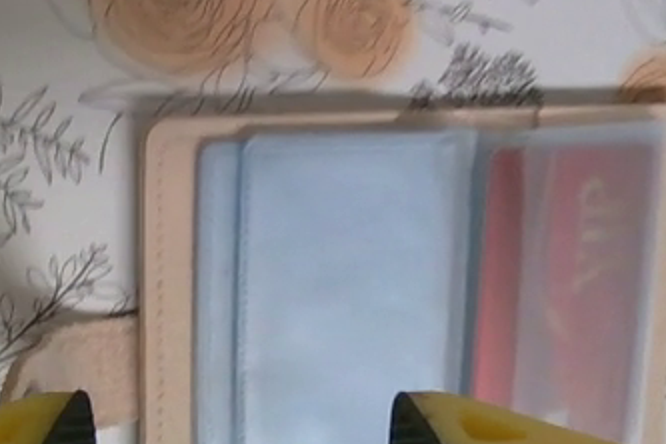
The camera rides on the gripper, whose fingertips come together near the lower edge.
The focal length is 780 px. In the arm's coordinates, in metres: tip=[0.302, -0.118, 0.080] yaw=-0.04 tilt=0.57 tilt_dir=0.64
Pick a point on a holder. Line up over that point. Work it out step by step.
Holder: at (403, 343)
Going straight down, the gripper lands at: (90, 287)
Offset right in the image ≈ 0.071 m
Offset up in the image ≈ -0.021 m
Image right, in the arm's axes = (cos(yaw), sin(yaw)) = (cos(-0.04), sin(-0.04)) = (0.999, -0.040)
Image up, in the arm's axes = (-sin(yaw), cos(yaw)) = (0.040, 0.999)
Move = offset right · image right + offset up · image up = 0.071 · (0.999, -0.040) + (-0.021) · (0.040, 0.999) = (0.070, -0.024) m
Goal = tip + move = (0.302, -0.118) + (0.070, -0.024) = (0.372, -0.142) m
Length of the move = √(0.070² + (-0.024)²) = 0.074 m
Lined up to begin with (within 0.02 m)? 0.074 ≥ 0.02, so no
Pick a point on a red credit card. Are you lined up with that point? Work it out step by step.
Red credit card: at (573, 273)
Going straight down, the gripper lands at: (90, 287)
Offset right in the image ≈ 0.122 m
Offset up in the image ≈ -0.011 m
Image right, in the arm's axes = (cos(yaw), sin(yaw)) = (cos(-0.04), sin(-0.04)) = (0.999, -0.040)
Image up, in the arm's axes = (-sin(yaw), cos(yaw)) = (0.040, 0.999)
Move = offset right · image right + offset up · image up = 0.122 · (0.999, -0.040) + (-0.011) · (0.040, 0.999) = (0.121, -0.016) m
Goal = tip + move = (0.302, -0.118) + (0.121, -0.016) = (0.423, -0.134) m
Length of the move = √(0.121² + (-0.016)²) = 0.122 m
Lined up (within 0.02 m)? 0.122 ≥ 0.02, so no
